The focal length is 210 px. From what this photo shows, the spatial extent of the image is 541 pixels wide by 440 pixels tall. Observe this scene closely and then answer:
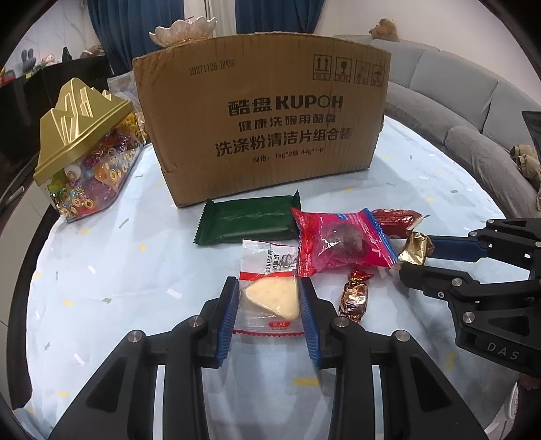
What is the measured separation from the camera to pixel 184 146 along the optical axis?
0.495ft

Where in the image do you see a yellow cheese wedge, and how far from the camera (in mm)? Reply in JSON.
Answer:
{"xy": [272, 298], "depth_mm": 113}

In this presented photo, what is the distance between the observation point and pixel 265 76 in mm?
126

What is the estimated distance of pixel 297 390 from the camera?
94 mm

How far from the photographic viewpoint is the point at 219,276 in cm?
14.9

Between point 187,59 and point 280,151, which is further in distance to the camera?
point 280,151

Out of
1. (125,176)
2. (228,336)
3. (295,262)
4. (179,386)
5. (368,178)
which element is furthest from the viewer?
(125,176)

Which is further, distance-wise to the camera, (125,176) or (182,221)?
(125,176)

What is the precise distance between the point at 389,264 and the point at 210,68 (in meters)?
0.185

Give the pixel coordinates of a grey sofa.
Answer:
[473, 118]

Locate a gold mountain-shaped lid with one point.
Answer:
(83,149)

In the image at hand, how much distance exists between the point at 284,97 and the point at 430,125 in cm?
91.8

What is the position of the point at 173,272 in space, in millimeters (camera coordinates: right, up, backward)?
(-75, -33, -151)

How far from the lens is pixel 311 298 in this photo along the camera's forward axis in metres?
0.097

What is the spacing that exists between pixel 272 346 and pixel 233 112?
0.553 feet

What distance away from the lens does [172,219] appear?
0.620ft

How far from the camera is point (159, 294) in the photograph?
0.453ft

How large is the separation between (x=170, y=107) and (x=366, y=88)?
174 millimetres

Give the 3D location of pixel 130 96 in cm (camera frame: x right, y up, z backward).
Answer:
(-33.7, 32.7, -34.5)

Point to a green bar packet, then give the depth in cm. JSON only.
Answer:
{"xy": [246, 222], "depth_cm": 17.2}

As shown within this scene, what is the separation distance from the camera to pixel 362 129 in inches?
7.26
